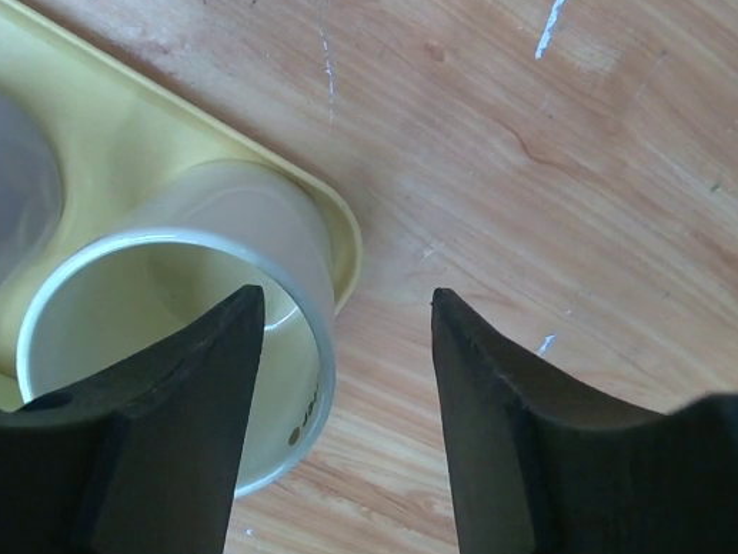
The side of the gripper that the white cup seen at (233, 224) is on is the left.
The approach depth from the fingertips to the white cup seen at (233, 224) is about 1.3 centimetres.
